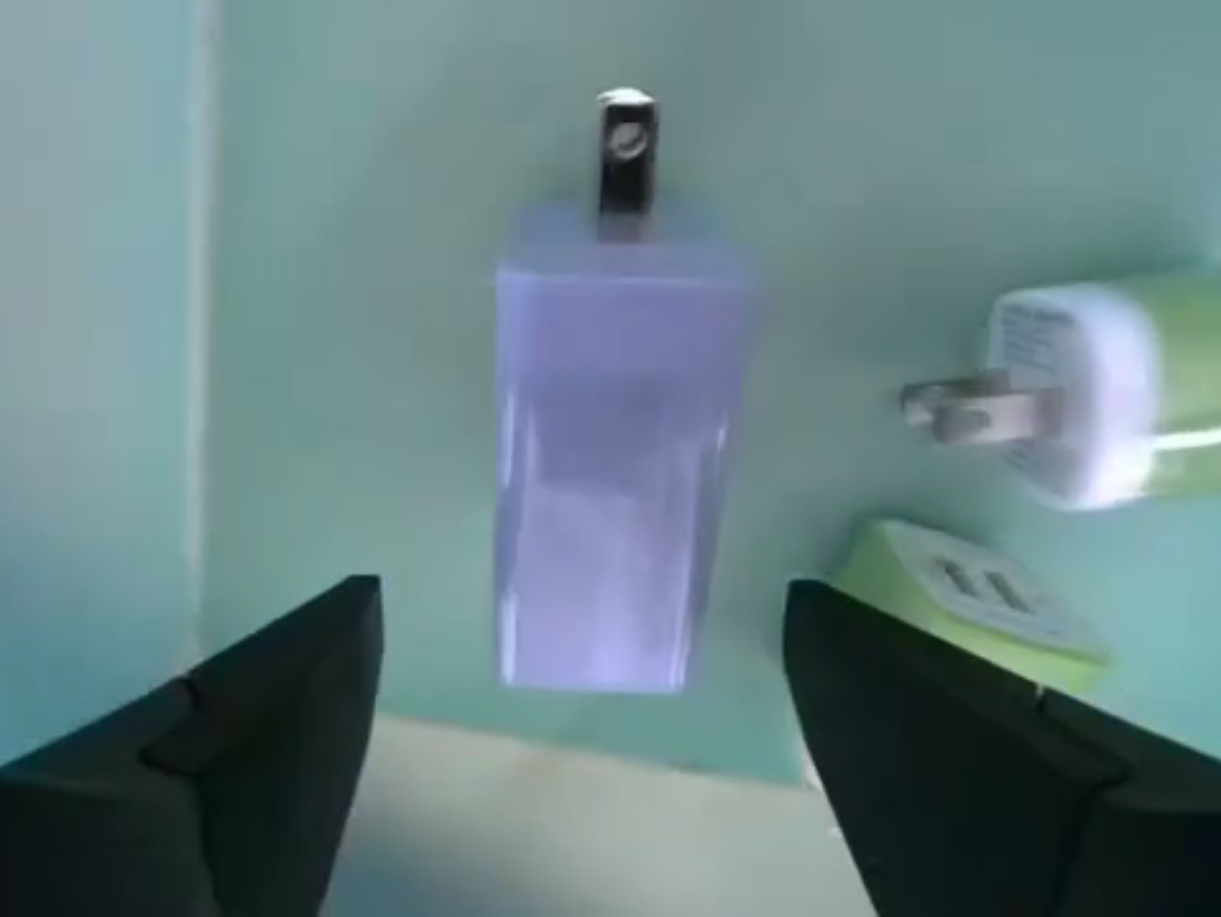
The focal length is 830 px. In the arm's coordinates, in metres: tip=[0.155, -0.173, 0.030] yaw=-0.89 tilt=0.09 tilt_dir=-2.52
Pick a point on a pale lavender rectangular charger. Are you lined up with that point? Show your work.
Pale lavender rectangular charger: pixel (611, 448)
Where the gripper would land: (579, 608)
Gap right in the image ≈ 0.003 m
Gap up in the image ≈ 0.023 m
Image right, in the arm's axes = (cos(yaw), sin(yaw)) = (cos(-0.89), sin(-0.89)) = (0.629, -0.777)
Image up, in the arm's axes = (-sin(yaw), cos(yaw)) = (0.777, 0.629)
Move = gap right × image right + gap up × image up = 0.003 × (0.629, -0.777) + 0.023 × (0.777, 0.629) = (0.020, 0.012) m
Goal = tip + move = (0.155, -0.173) + (0.020, 0.012) = (0.175, -0.161) m
Length of the move = √(0.020² + 0.012²) = 0.023 m
Lined up (within 0.02 m)? 0.023 ≥ 0.02, so no
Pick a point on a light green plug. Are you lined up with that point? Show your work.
Light green plug: pixel (1158, 384)
Where the gripper would land: (579, 608)
Gap right in the image ≈ 0.077 m
Gap up in the image ≈ 0.028 m
Image right, in the arm's axes = (cos(yaw), sin(yaw)) = (cos(-0.89), sin(-0.89)) = (0.629, -0.777)
Image up, in the arm's axes = (-sin(yaw), cos(yaw)) = (0.777, 0.629)
Move = gap right × image right + gap up × image up = 0.077 × (0.629, -0.777) + 0.028 × (0.777, 0.629) = (0.070, -0.042) m
Goal = tip + move = (0.155, -0.173) + (0.070, -0.042) = (0.225, -0.215) m
Length of the move = √(0.070² + (-0.042)²) = 0.082 m
Lined up (within 0.02 m)? 0.082 ≥ 0.02, so no
